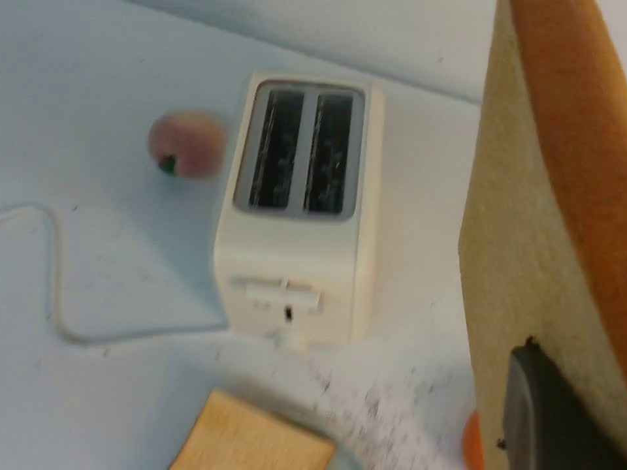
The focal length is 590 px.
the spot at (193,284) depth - 60.4 centimeters.
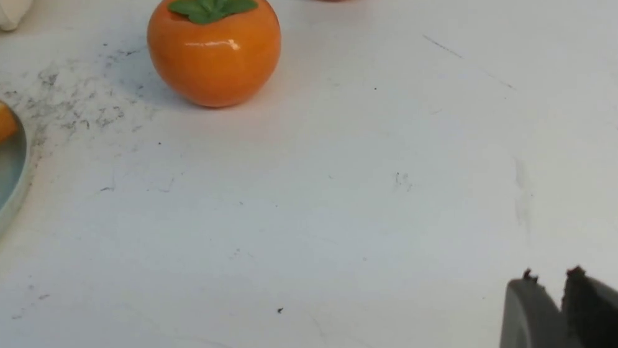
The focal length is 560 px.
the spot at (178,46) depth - 32.8 centimeters.
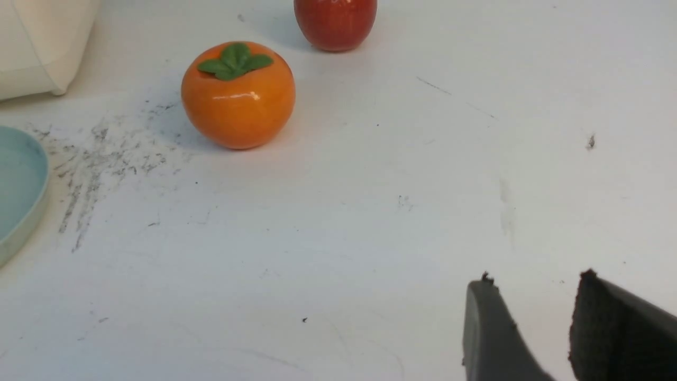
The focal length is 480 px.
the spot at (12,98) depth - 43.3 centimeters.
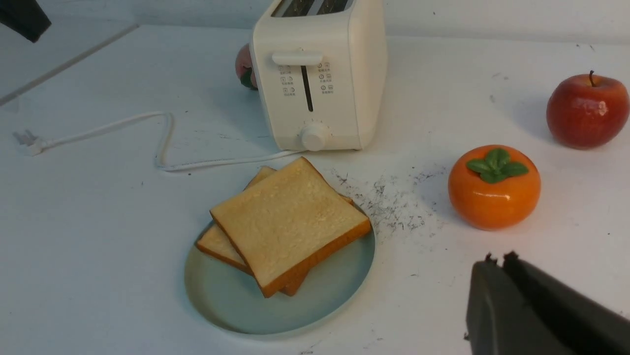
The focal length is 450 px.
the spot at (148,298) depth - 43.5 centimeters.
